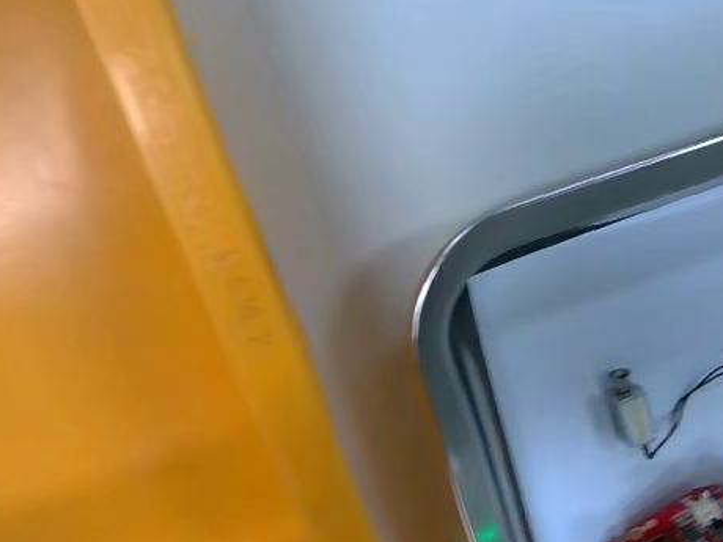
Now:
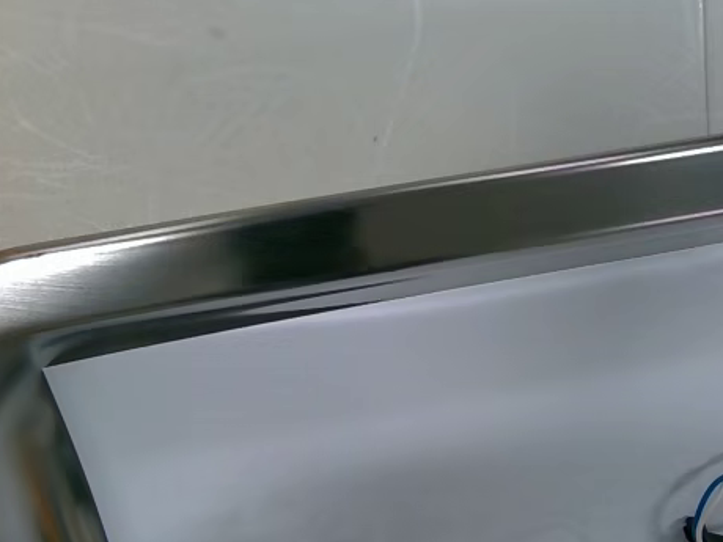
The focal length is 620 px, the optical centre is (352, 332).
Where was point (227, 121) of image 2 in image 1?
[549, 122]
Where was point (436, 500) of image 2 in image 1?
[678, 329]
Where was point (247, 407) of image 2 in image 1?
[570, 287]
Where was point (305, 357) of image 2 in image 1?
[601, 251]
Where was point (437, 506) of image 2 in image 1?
[679, 333]
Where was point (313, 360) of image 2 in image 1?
[606, 253]
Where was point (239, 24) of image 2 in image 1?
[554, 66]
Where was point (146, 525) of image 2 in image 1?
[514, 367]
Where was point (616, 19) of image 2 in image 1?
out of view
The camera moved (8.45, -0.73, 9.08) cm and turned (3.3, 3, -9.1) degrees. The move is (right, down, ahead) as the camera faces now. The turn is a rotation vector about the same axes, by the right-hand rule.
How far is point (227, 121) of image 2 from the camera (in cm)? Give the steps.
Match in image 1: (549, 122)
Lens distortion: small
Corrected for the turn = (549, 122) rotated by (-3.3, -3, 9.1) degrees = (538, 194)
Parallax in x = 538 - 227 = 311 px
Pixels from centre = 538 - 352 = 186 px
Depth = (focal length · move right - pixels from centre · move ahead) / parallax = (620 · 8.45 - 186 · 9.08) / 311 = (5239 - 1688.88) / 311 = 3550.12 / 311 = 11.4 cm
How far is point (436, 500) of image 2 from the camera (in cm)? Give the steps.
Match in image 1: (678, 329)
Lens distortion: small
Corrected for the turn = (678, 329) rotated by (-3.3, -3, 9.1) degrees = (633, 412)
Parallax in x = 633 - 436 = 197 px
Pixels from centre = 633 - 352 = 281 px
Depth = (focal length · move right - pixels from centre · move ahead) / parallax = (620 · 8.45 - 281 · 9.08) / 197 = (5239 - 2551.48) / 197 = 2687.52 / 197 = 13.6 cm
